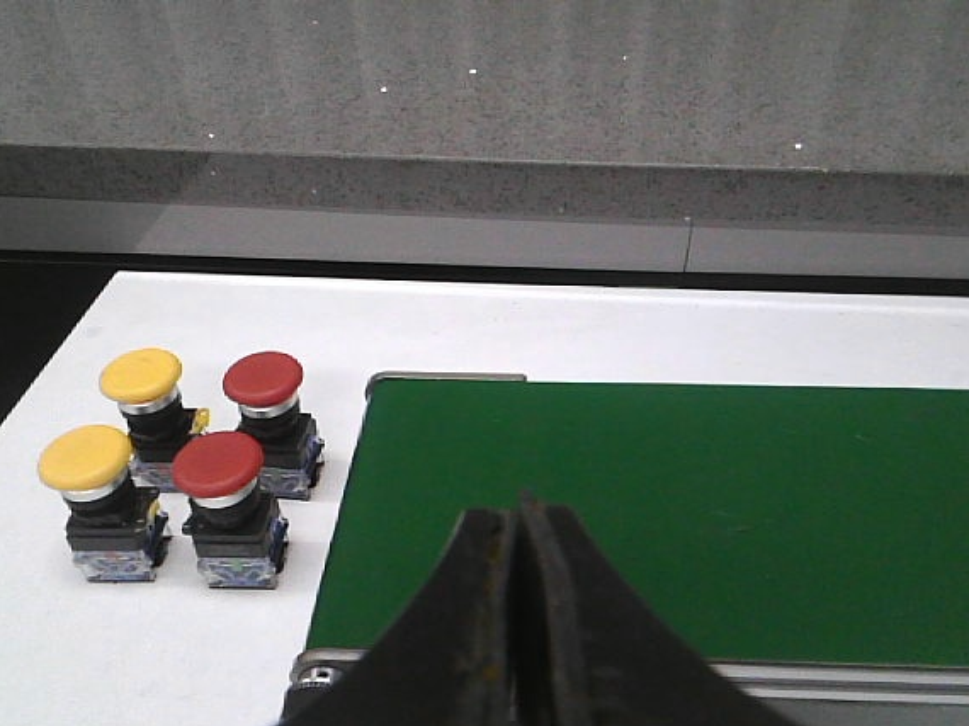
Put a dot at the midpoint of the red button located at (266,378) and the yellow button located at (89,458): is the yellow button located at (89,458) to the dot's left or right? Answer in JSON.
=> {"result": "left"}
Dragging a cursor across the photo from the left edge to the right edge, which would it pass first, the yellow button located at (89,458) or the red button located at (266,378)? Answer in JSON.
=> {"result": "the yellow button"}
